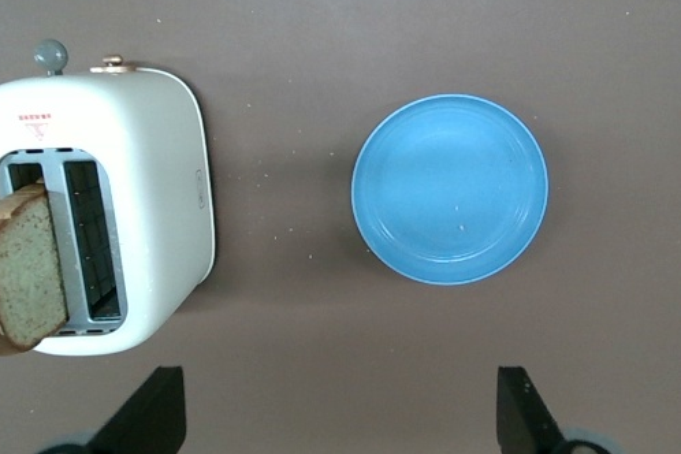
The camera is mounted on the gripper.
Picture-wise, does getting the bread @ <8, 274> to the toaster @ <108, 136> require moving it down or up?
A) down
B) up
B

The bread @ <8, 274> is the target. Which way does the blue plate @ <449, 188> have to move in the image to reach it, right or left?
A) left
B) right
A

For the blue plate @ <449, 188> to end up at the toaster @ <108, 136>, does it shift right or left?
A) right
B) left
B

To reach the blue plate @ <449, 188>, which is stationary, would the bread @ <8, 274> move closer to the camera or farther from the camera?
A) closer
B) farther
B

